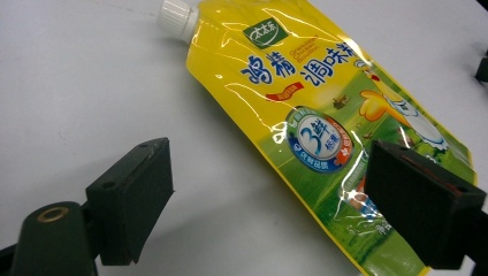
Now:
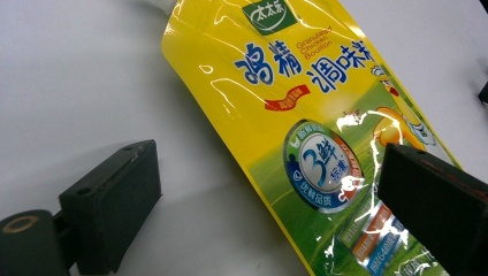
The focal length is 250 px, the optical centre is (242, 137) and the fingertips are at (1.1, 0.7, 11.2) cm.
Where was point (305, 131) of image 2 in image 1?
[300, 114]
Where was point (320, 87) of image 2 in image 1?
[312, 82]
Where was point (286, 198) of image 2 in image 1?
[289, 163]
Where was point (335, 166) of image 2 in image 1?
[328, 138]
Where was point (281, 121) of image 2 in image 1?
[280, 108]
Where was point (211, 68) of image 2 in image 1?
[223, 76]
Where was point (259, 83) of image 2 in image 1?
[261, 83]
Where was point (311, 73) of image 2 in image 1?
[303, 72]
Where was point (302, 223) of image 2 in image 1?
[304, 181]
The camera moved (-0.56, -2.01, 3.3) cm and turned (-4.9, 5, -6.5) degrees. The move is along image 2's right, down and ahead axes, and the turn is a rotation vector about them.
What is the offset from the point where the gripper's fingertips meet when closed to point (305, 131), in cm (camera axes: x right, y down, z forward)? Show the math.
In image 1: (300, 114)
Lens distortion: small
With the camera's turn undone = (300, 114) rotated by (4.9, -5, 6.5) degrees = (281, 98)
Shift in y = 98 - 131 = -33 px
Pixels from centre = 98 - 137 = -39 px
Depth = (focal length * move down - pixels from centre * move ahead) / shift = (250 * (-2.01) - (-39) * 3.3) / (-33) = (-502.5 - (-128.7)) / (-33) = -373.8 / (-33) = 11.3 cm
Right of the camera = (x - centre x) * depth / focal length = (305 - 242) * 11.3 / 250 = 2.8 cm
Down from the camera = (y - centre y) * depth / focal length = (131 - 137) * 11.3 / 250 = -0.3 cm
Offset = (right, down, depth) - fingertips = (2.8, -0.3, 11.3) - (1.1, 0.7, 11.2) = (1.7, -1.0, 0.1) cm
Would closing now pinch that exact spot? yes
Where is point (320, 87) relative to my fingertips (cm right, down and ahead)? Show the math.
In image 1: (312, 82)
Lens distortion: small
With the camera's turn undone = (312, 82) rotated by (4.9, -5, 6.5) degrees = (297, 68)
Shift in x = 297 - 320 = -23 px
Pixels from centre = 297 - 242 = 55 px
Depth = (focal length * move right - pixels from centre * move ahead) / shift = (250 * (-0.56) - 55 * 3.3) / (-23) = (-140 - 181.5) / (-23) = -321.5 / (-23) = 14.0 cm
Right of the camera = (x - centre x) * depth / focal length = (320 - 242) * 14.0 / 250 = 4.4 cm
Down from the camera = (y - centre y) * depth / focal length = (87 - 137) * 14.0 / 250 = -2.8 cm
Offset = (right, down, depth) - fingertips = (4.4, -2.8, 14.0) - (1.1, 0.7, 11.2) = (3.3, -3.5, 2.8) cm
Would closing now pinch that exact spot? no
